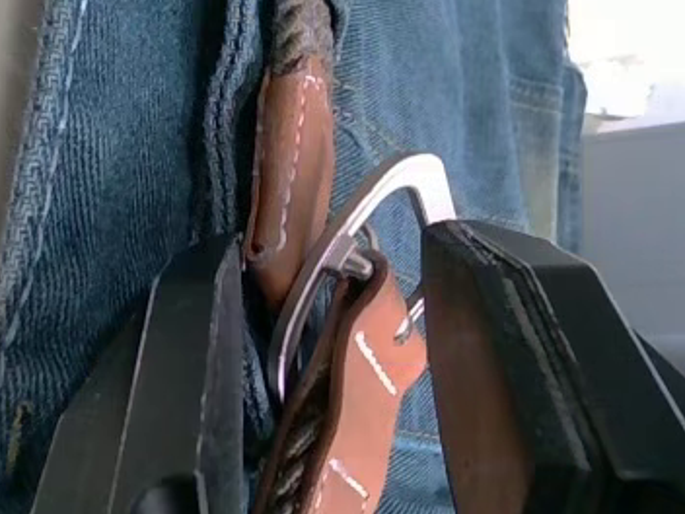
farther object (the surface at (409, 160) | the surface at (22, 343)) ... surface at (409, 160)
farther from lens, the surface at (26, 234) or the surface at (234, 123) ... surface at (234, 123)
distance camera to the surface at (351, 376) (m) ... 0.101
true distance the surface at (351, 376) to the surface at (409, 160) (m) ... 0.032
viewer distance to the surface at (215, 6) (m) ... 0.106
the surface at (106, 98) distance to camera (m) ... 0.087
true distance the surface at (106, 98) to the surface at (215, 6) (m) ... 0.027
